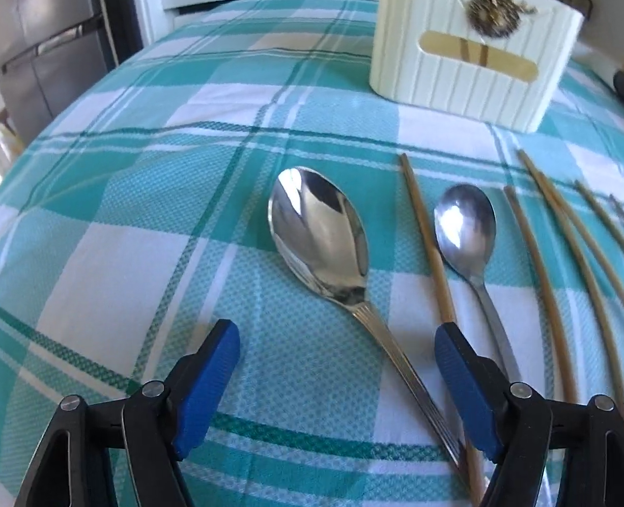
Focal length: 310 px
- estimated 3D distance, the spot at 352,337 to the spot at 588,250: 6.3 inches
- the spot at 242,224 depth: 6.1 inches
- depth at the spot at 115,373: 4.4 inches
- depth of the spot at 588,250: 5.5 inches
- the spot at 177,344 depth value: 4.7 inches
